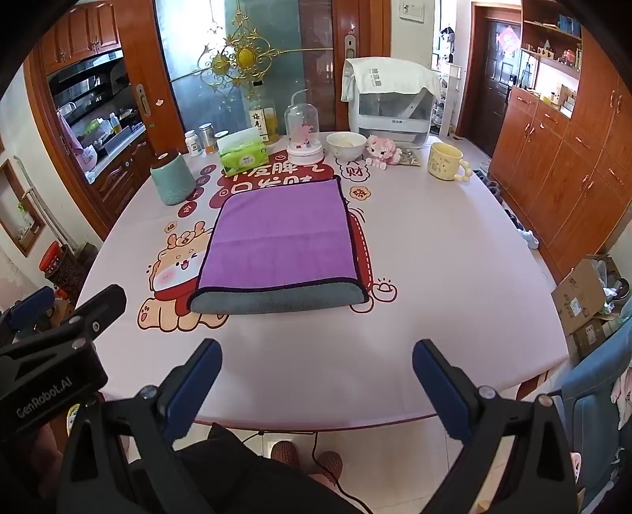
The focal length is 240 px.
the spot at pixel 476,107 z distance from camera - 2199 mm
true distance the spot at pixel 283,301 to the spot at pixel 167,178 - 467 mm
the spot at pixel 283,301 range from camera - 373 mm
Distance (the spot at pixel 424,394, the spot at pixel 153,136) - 1236 mm
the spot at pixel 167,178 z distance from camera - 512 mm
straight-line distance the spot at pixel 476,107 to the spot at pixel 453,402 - 3814 mm
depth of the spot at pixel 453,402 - 71 mm
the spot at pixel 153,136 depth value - 741 mm
